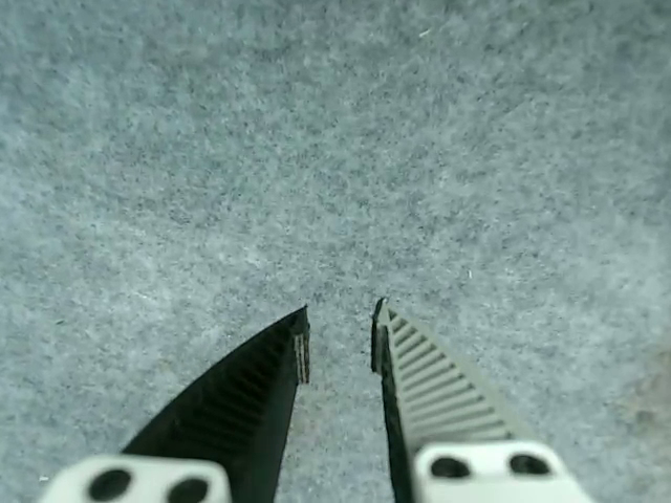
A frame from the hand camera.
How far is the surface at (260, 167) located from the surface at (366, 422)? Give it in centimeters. 10.0 centimeters.
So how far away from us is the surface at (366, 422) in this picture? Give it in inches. 6.9 inches.
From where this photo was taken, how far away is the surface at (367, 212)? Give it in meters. 0.143 meters.
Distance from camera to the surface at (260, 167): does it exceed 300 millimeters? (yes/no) No.
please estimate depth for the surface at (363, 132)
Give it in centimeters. 13.4 centimeters.
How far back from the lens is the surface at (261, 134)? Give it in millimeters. 135 millimeters.
